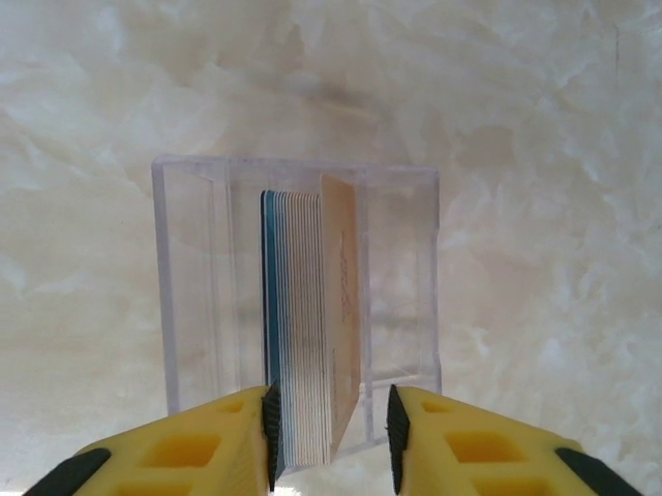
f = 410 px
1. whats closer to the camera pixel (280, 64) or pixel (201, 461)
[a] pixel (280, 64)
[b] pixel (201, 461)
[b] pixel (201, 461)
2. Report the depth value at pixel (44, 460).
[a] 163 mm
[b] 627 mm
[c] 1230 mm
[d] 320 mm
[a] 163 mm
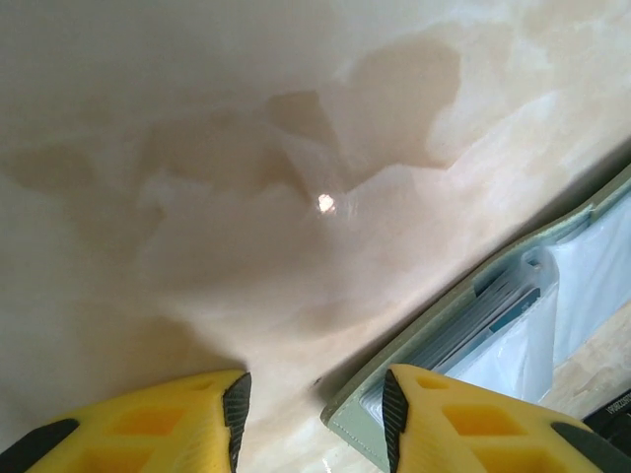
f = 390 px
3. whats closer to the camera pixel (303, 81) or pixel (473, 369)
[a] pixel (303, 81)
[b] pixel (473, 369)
[a] pixel (303, 81)
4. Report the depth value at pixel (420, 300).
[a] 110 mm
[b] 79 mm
[a] 110 mm
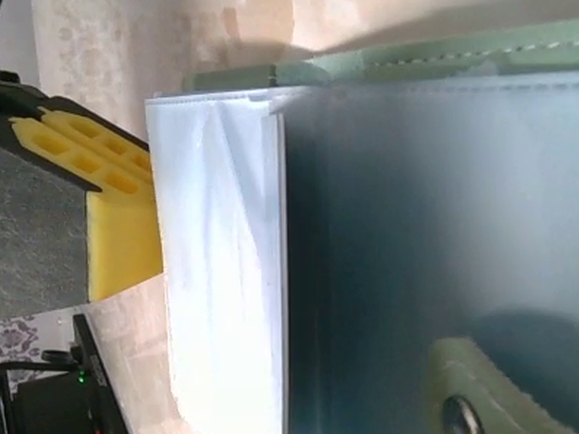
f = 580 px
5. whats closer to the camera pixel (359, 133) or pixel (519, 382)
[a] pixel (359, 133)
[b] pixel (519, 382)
[b] pixel (519, 382)
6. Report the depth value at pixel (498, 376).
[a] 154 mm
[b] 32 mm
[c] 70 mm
[c] 70 mm
